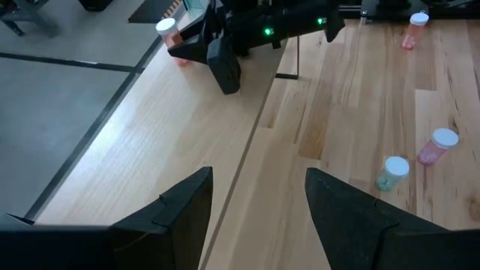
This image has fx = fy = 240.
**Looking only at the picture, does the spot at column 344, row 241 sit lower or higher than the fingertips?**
lower

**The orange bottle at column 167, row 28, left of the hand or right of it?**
left

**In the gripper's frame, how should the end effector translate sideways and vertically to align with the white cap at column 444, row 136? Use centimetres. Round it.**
right: 24 centimetres and down: 5 centimetres

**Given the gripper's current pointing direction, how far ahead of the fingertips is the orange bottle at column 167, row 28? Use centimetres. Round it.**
around 25 centimetres

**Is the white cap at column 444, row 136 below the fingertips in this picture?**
no

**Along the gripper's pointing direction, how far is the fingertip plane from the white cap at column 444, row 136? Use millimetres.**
around 188 millimetres

